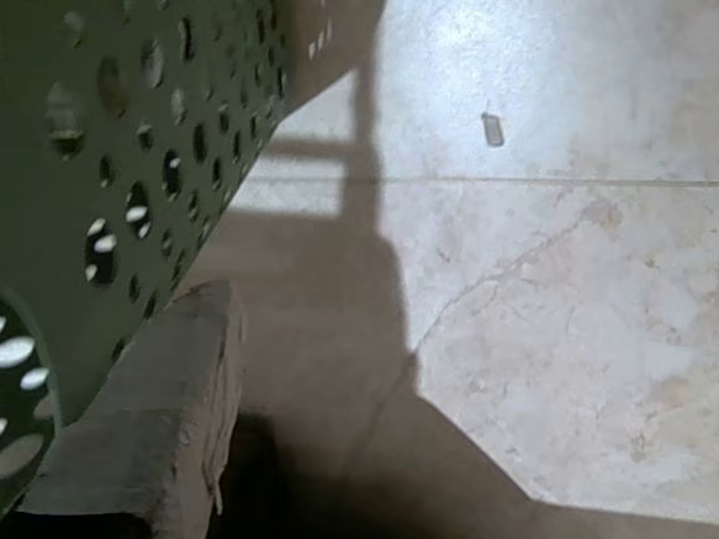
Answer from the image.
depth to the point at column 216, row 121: 34.9 cm
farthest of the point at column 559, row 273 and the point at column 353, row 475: the point at column 353, row 475
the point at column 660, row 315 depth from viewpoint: 50.4 cm
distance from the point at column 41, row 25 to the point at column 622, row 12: 31.5 cm
